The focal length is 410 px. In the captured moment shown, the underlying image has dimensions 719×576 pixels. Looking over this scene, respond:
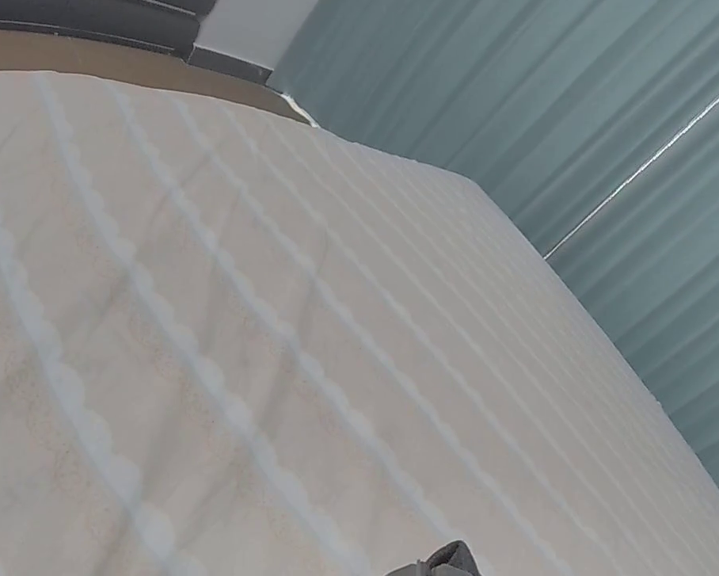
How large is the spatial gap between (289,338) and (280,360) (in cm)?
2.6

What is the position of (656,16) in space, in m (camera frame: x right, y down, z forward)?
(1.011, -1.057, 1.135)

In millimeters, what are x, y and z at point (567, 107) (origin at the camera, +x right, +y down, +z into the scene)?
(743, -707, 1375)

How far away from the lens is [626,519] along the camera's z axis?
1.340ft

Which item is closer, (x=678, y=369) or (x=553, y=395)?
(x=553, y=395)

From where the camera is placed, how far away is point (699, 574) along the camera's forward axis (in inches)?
16.49

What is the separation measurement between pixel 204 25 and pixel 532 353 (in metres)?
2.063

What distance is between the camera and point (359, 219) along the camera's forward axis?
21.39 inches

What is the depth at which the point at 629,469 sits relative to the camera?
1.688 feet

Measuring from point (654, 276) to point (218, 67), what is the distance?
2205 mm

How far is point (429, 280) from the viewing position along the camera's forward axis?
1.767 feet

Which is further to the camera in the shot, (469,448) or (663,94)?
(663,94)

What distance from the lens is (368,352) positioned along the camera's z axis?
1.169 feet

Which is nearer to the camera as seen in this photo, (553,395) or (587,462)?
(587,462)

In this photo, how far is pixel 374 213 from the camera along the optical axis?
587 millimetres

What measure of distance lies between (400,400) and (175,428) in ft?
0.608

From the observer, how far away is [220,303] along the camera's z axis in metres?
0.299

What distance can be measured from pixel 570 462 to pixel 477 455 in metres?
0.185

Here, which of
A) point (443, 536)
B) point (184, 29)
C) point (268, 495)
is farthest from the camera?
point (184, 29)

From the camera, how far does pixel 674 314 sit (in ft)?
3.935

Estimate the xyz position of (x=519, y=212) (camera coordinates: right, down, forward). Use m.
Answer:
(0.608, -0.307, 1.513)

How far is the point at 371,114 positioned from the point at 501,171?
0.695 m

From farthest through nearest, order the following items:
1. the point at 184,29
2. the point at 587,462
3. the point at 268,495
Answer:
1. the point at 184,29
2. the point at 587,462
3. the point at 268,495
